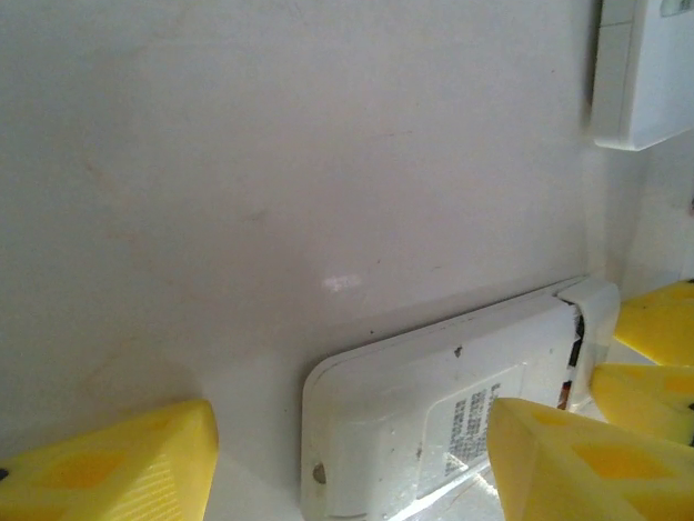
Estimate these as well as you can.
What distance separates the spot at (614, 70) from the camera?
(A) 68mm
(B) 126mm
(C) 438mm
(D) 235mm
B
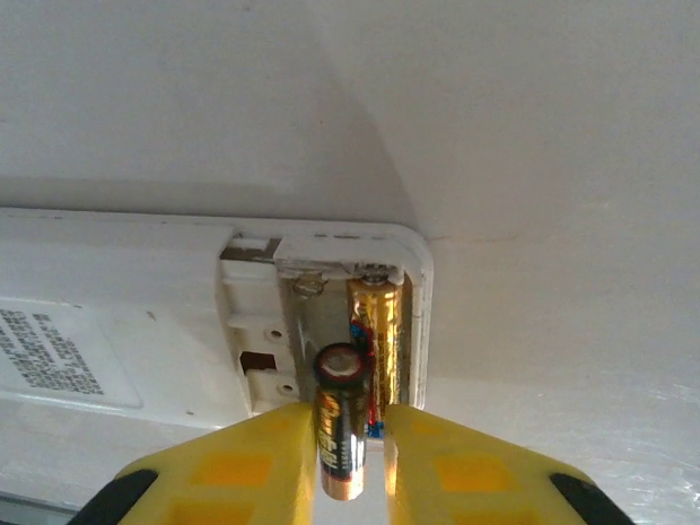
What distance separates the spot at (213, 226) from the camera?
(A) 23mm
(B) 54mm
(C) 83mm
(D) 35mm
C
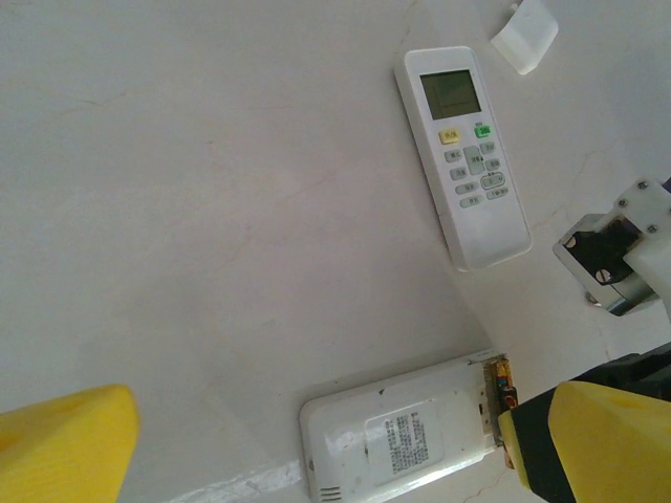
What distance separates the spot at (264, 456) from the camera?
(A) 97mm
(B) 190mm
B
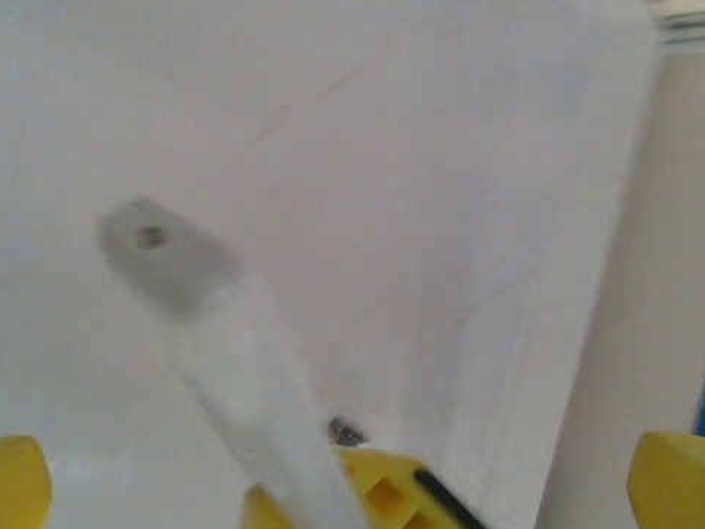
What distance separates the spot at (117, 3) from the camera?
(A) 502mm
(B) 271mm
B
